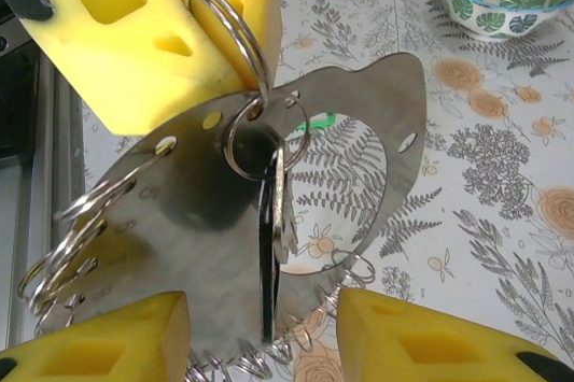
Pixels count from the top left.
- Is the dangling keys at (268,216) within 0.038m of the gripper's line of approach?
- yep
